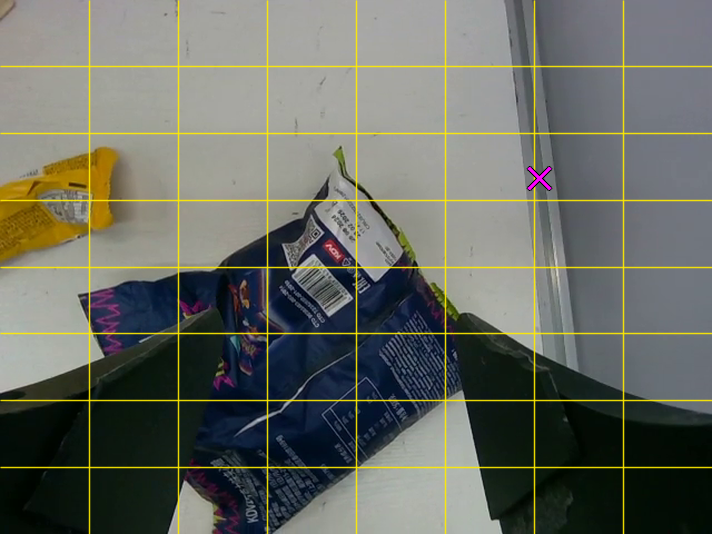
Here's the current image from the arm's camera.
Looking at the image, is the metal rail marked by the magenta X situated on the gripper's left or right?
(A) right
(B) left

A

